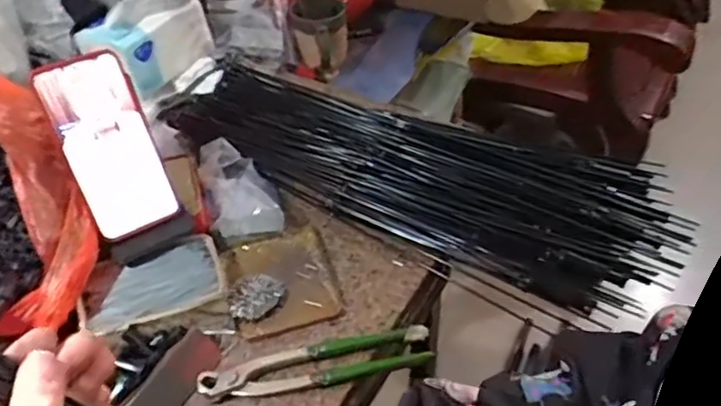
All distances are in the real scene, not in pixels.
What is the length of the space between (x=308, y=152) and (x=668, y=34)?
0.91 metres

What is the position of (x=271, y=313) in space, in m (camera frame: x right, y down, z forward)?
(-0.084, 0.105, 0.598)

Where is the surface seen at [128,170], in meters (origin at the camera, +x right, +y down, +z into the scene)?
(-0.219, -0.030, 0.595)

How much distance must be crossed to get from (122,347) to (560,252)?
0.41 m

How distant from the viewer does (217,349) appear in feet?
1.85

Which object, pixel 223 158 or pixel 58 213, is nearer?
pixel 58 213

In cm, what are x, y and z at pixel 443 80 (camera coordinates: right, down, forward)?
(16.7, -24.7, 127.8)

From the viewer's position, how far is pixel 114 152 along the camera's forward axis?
587mm

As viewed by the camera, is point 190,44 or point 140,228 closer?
point 140,228

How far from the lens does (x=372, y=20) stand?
1147mm

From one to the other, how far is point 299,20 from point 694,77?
171.8cm

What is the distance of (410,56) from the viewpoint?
105.9 cm

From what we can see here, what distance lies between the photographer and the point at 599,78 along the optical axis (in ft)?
5.37

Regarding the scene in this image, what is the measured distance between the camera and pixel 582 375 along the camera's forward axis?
1.429 ft

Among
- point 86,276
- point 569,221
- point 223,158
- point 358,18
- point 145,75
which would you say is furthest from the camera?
point 358,18

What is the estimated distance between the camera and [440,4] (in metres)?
1.11

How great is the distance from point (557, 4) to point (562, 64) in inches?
6.17

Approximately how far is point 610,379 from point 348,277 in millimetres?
278

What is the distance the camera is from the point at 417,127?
712mm

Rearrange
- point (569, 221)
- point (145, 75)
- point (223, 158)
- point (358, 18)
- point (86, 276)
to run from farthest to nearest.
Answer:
point (358, 18)
point (145, 75)
point (223, 158)
point (569, 221)
point (86, 276)

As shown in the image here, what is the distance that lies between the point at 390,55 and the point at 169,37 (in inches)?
14.70

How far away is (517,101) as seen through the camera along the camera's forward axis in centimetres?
159.6

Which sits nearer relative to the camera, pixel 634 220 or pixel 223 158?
pixel 634 220
